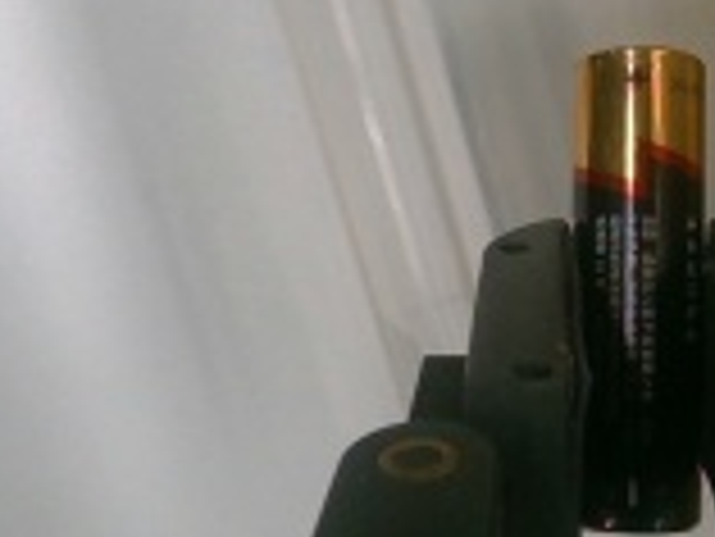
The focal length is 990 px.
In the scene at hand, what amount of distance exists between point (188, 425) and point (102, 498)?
0.024 meters

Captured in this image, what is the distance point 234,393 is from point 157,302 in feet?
0.083

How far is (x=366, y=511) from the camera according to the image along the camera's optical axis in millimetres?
67

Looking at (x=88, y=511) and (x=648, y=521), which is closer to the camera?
(x=648, y=521)

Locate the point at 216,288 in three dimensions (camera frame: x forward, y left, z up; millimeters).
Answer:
(221, 29, -4)

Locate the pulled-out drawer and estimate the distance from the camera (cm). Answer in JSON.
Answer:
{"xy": [507, 11], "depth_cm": 21.2}

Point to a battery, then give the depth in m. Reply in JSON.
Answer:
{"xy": [639, 284], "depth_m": 0.095}

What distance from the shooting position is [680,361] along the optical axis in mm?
96

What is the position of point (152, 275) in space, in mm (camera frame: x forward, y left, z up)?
(221, 42, -2)

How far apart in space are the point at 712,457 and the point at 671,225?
0.075 ft

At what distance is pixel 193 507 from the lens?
22.6 cm

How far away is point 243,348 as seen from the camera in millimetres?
222

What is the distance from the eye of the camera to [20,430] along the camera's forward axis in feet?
0.739

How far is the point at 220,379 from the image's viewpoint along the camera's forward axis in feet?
0.732

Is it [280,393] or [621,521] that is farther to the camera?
[280,393]

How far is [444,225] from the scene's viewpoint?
0.218 metres

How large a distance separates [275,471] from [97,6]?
0.104m

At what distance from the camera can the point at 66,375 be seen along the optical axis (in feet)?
0.734
